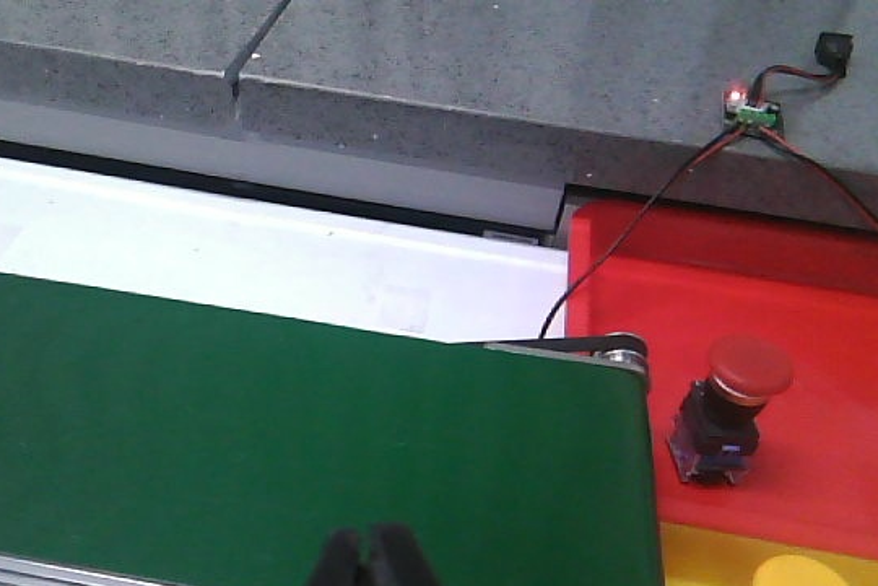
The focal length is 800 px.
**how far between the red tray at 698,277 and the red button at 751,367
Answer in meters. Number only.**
0.178

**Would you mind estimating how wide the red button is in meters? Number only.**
0.036

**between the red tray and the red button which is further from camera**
red tray

